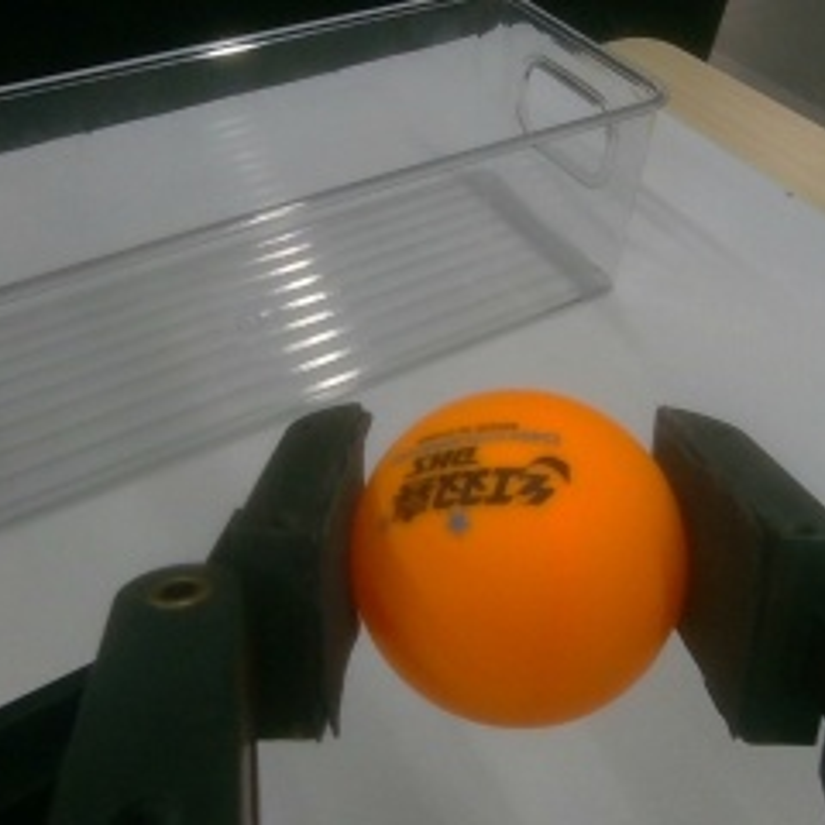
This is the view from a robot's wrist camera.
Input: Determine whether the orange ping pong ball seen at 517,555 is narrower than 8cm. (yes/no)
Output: Yes.
